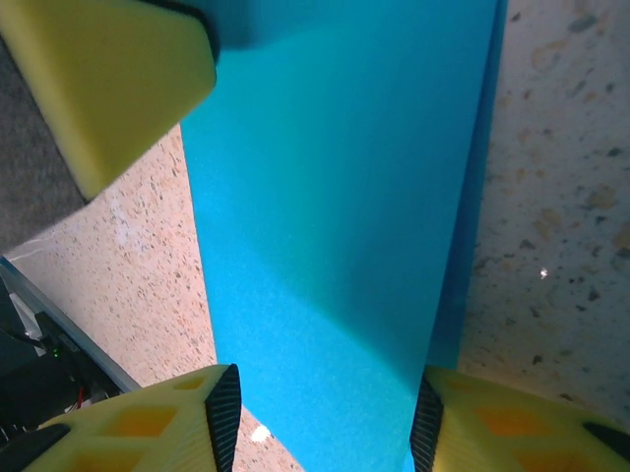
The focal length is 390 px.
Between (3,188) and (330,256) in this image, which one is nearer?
(3,188)

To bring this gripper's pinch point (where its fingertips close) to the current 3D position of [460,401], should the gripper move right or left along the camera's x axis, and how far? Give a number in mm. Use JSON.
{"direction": "right", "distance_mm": 25}

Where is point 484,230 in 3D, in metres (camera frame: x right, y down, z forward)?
(0.033, -0.002, 0.076)

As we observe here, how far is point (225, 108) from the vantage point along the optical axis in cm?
11.1

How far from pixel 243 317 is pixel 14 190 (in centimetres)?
9.5

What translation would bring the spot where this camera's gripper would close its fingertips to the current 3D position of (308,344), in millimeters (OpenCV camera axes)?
(-4, 0, 35)

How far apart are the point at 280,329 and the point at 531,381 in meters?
0.080

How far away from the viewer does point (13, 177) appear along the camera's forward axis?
64 mm

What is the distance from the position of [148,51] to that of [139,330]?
216 mm

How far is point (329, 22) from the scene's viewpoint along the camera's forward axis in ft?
0.263

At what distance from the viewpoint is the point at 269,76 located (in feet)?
0.316

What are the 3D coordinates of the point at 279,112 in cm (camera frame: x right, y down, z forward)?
(-1.0, -3.3, 9.9)

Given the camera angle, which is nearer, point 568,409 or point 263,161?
point 568,409

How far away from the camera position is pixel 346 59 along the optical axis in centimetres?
8.1

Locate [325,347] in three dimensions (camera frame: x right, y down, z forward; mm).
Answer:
(3, 35, 123)

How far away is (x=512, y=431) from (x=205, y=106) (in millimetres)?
112

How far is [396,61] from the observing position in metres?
0.074

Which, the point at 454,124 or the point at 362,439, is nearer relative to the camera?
the point at 454,124

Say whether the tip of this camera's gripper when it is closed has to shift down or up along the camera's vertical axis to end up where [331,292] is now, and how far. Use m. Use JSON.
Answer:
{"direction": "up", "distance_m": 0.019}

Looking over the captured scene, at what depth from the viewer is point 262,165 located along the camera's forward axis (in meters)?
0.110

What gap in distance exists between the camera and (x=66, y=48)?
0.059 m

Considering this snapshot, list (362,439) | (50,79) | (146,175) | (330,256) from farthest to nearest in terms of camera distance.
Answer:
(146,175) > (362,439) > (330,256) > (50,79)

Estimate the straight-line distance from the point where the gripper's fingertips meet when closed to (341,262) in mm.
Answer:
31

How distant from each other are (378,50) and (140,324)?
0.224m

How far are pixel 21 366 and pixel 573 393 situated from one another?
0.471 meters

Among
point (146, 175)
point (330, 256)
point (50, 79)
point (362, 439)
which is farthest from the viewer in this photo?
point (146, 175)

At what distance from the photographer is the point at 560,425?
6.2 centimetres
